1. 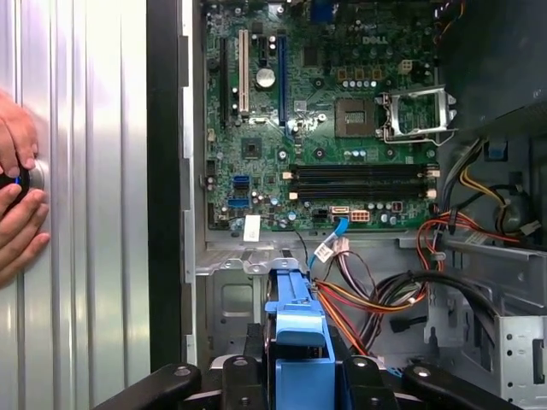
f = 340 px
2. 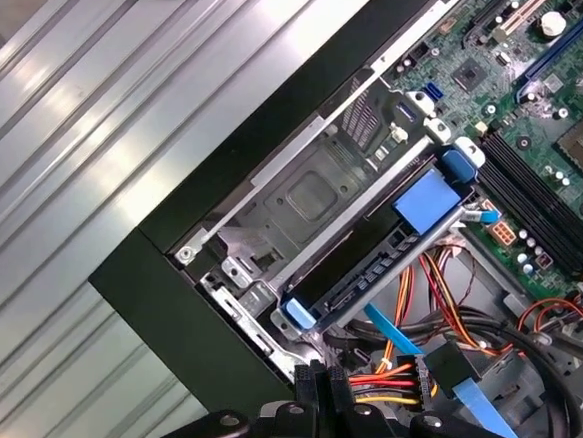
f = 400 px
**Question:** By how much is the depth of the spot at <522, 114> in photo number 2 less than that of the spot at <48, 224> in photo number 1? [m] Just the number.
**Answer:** 0.055

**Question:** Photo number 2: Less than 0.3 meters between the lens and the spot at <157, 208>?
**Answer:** Yes

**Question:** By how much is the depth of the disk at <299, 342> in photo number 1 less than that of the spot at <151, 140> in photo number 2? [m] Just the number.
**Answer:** 0.244

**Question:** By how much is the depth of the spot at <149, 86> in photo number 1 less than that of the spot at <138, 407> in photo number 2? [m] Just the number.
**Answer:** 0.160

